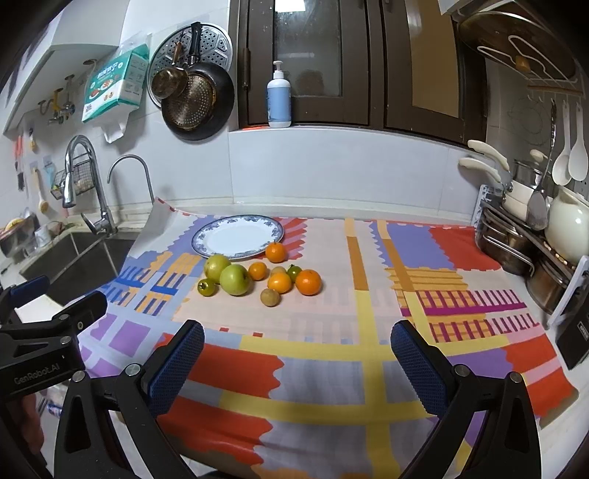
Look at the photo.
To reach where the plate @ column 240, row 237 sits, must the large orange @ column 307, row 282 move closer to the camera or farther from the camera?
farther

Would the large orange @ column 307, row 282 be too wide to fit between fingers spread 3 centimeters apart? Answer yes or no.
yes

